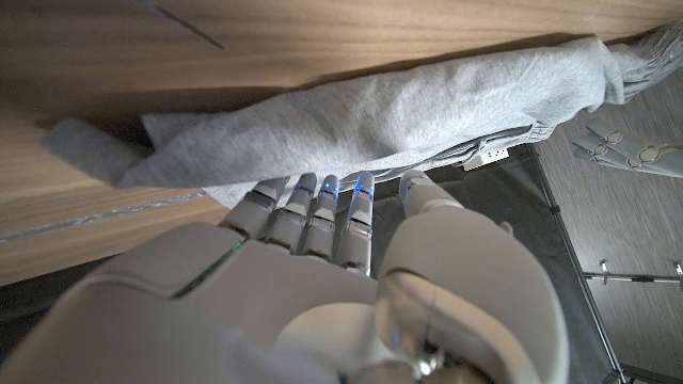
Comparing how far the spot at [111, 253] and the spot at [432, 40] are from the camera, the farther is the spot at [111, 253].
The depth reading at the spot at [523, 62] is 153 millimetres.
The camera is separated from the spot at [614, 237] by 1427 millimetres.
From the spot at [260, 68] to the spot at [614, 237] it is 2176 millimetres.
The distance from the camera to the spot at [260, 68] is 98 millimetres.
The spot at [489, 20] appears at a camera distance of 116 millimetres.
